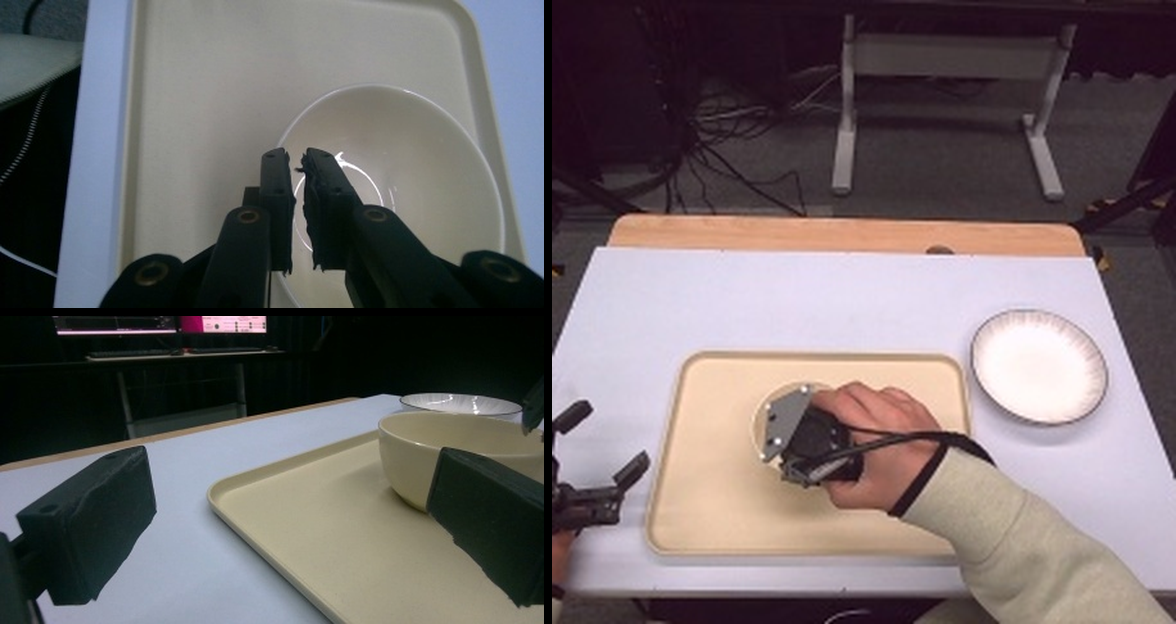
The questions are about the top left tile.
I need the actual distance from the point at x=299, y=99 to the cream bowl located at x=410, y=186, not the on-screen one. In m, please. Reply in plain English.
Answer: Taking depth into account, the point at x=299, y=99 and the cream bowl located at x=410, y=186 are 0.092 m apart.
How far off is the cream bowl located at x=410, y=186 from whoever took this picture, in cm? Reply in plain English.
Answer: Seen from the camera, the cream bowl located at x=410, y=186 lies at a depth of 16.8 cm.
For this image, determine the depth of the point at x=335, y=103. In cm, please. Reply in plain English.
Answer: In this image, the depth of the point at x=335, y=103 is roughly 13.1 cm.
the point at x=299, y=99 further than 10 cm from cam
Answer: yes
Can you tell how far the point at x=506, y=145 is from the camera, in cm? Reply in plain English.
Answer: From where the picture was taken, the point at x=506, y=145 is about 23.1 cm away.
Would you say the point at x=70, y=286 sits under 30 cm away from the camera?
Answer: yes
